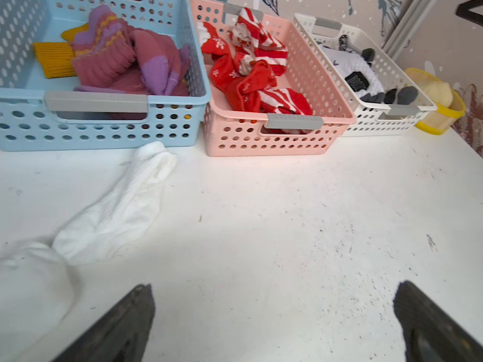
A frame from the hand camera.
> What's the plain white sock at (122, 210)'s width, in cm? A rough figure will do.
Approximately 5 cm.
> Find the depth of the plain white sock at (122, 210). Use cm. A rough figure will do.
The camera is 24 cm from the plain white sock at (122, 210).
